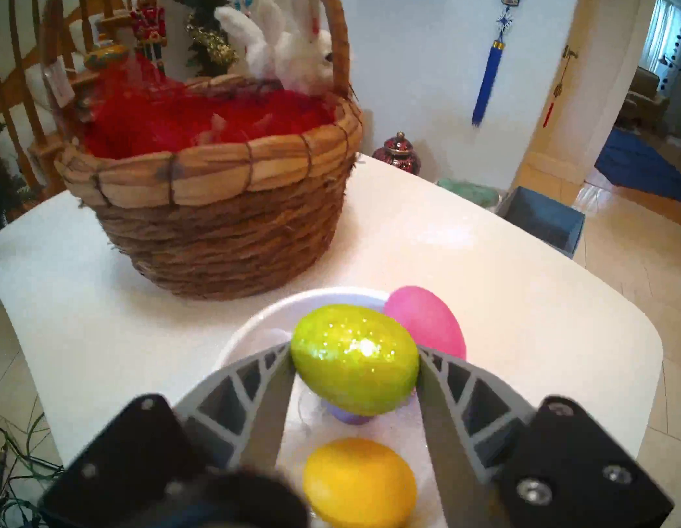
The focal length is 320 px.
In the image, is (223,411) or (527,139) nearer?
(223,411)

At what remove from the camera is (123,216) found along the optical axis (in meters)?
0.182

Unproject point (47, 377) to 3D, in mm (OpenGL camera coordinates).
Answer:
(-211, -82, -193)

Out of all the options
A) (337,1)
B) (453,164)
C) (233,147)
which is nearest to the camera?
(233,147)

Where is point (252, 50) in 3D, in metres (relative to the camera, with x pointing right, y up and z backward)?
(-0.085, 0.203, -0.282)

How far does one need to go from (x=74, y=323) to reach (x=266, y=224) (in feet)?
0.601

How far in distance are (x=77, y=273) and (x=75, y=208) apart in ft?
0.422

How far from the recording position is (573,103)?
187.8 centimetres

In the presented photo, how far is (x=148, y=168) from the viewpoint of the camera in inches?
6.25

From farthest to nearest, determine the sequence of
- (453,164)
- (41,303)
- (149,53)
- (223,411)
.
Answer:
(453,164), (149,53), (41,303), (223,411)

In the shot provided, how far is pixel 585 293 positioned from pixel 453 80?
123.6 cm

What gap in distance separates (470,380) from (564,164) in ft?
9.006

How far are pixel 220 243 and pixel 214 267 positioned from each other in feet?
0.080

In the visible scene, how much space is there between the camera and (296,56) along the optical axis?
0.254 meters

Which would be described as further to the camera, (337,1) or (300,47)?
(300,47)

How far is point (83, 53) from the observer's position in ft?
3.133

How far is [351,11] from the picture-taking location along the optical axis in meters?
1.158

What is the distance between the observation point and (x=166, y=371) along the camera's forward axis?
208mm

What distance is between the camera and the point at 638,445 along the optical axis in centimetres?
17.0

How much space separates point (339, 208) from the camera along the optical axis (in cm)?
27.4

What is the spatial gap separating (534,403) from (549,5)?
4.403ft

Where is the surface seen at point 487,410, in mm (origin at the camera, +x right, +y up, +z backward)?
(41, -41, -83)
